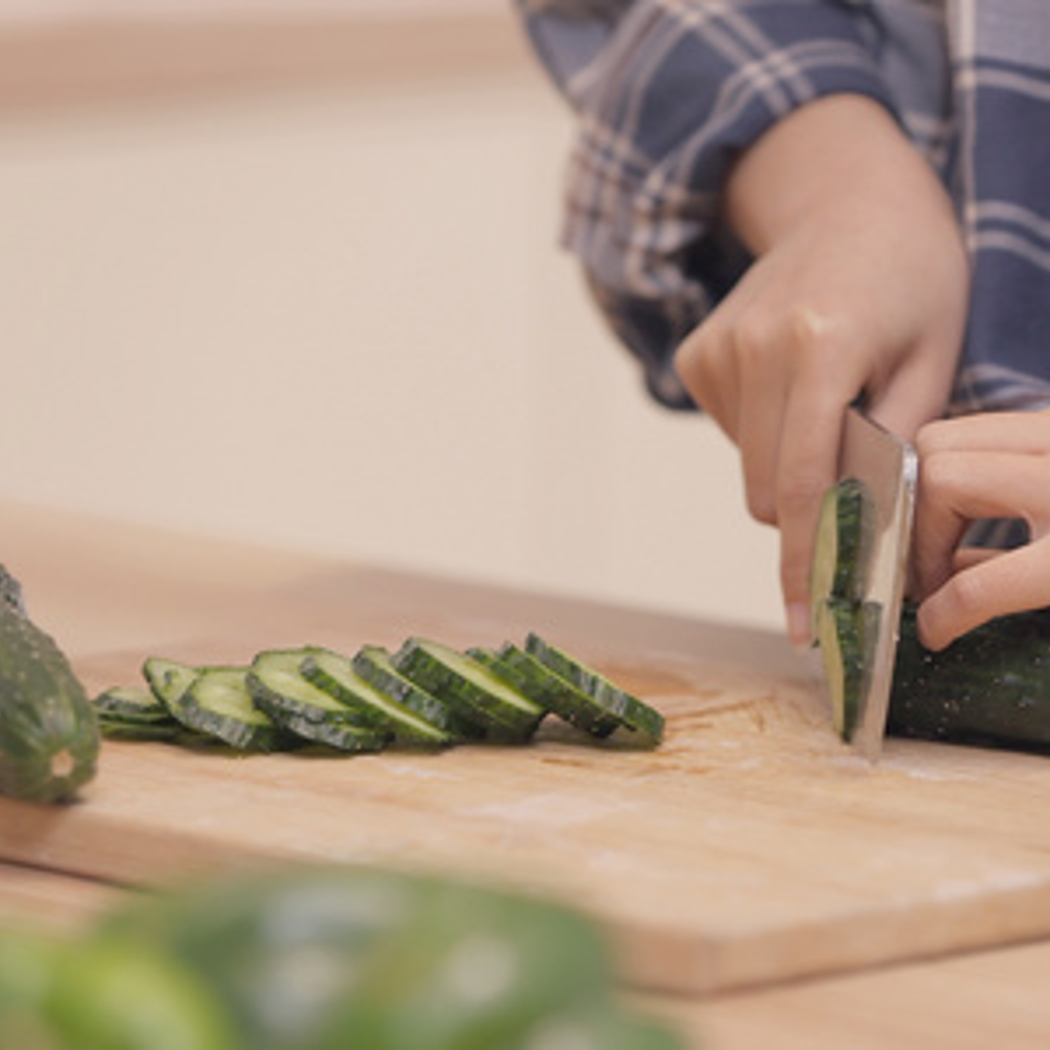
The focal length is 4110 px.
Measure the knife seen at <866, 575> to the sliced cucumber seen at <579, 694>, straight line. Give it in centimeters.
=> 10.5 cm
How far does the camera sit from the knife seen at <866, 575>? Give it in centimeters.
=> 135.9 cm
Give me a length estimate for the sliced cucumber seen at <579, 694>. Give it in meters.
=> 0.059 m
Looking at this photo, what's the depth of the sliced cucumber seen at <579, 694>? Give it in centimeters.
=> 132.9 cm
